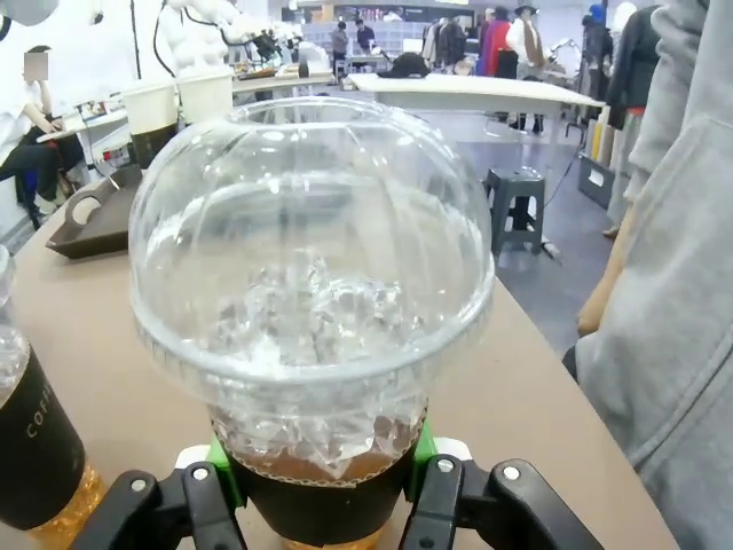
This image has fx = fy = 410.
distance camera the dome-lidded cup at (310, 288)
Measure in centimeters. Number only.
8.0

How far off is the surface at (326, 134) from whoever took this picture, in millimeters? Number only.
84

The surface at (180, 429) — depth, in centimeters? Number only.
22.9

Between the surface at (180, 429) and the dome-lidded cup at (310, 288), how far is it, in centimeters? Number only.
20.3

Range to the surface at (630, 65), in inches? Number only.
70.3

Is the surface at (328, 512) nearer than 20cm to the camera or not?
yes

